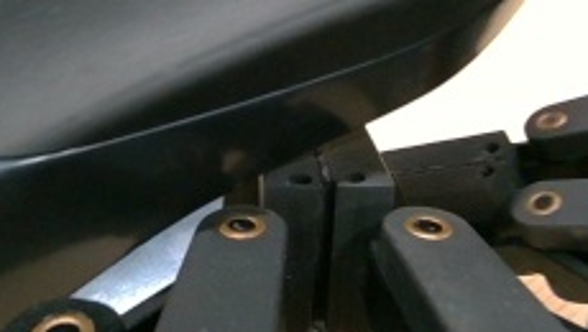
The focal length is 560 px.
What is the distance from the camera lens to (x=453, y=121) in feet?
0.627

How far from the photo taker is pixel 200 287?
62 mm

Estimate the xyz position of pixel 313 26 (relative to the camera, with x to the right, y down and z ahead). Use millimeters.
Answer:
(2, -17, 68)

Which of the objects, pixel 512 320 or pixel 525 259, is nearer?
pixel 512 320

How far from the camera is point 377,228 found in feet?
0.267

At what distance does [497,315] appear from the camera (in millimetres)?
58

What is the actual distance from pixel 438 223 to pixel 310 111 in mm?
22

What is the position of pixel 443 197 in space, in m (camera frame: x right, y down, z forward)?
(0.028, 0.006, 0.105)

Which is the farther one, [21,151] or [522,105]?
[522,105]

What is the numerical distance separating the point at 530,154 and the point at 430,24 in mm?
46

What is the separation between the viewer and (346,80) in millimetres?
74

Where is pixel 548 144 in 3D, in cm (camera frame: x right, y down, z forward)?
(4.6, -0.4, 10.2)

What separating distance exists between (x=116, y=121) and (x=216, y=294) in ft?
0.074

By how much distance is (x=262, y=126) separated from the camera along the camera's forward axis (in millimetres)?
72

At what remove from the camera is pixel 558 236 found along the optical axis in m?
0.089

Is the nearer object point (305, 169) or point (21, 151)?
point (21, 151)

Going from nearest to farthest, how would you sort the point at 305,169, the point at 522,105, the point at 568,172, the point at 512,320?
the point at 512,320 < the point at 305,169 < the point at 568,172 < the point at 522,105

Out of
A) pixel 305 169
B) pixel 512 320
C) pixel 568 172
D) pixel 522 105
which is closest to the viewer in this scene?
pixel 512 320

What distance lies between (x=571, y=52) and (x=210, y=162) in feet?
0.669

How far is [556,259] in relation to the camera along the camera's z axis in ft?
0.300

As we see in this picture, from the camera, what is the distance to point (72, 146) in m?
0.061

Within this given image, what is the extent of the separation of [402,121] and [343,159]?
109 mm

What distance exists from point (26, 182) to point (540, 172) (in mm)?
90
